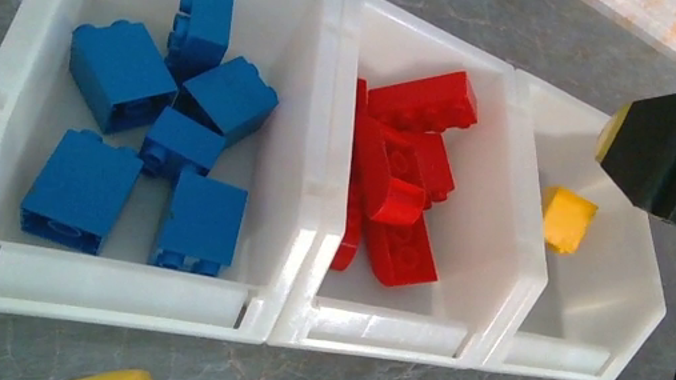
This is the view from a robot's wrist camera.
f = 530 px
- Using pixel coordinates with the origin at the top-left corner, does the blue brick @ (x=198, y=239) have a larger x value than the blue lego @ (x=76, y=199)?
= yes
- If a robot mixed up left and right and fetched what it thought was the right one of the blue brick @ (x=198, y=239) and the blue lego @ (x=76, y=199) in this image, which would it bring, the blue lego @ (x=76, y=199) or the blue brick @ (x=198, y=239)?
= the blue lego
